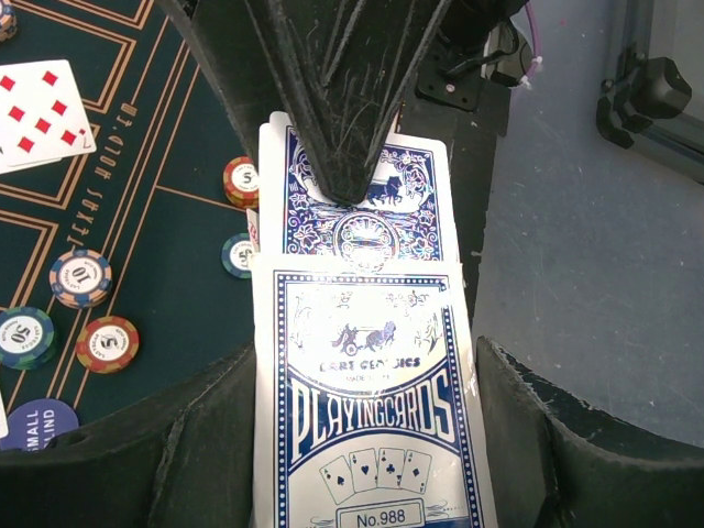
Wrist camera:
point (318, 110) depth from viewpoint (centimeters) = 13.4
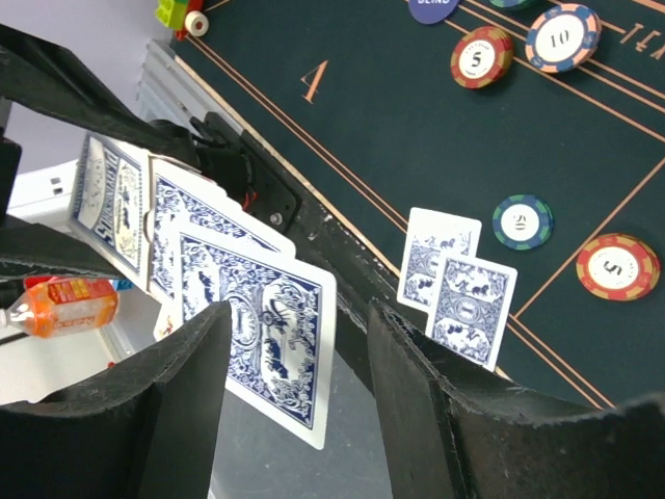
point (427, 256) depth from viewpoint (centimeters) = 39.7
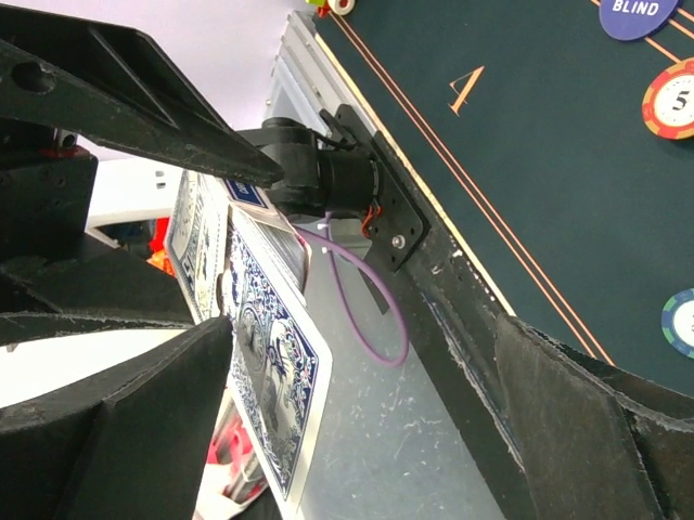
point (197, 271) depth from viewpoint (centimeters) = 18.9
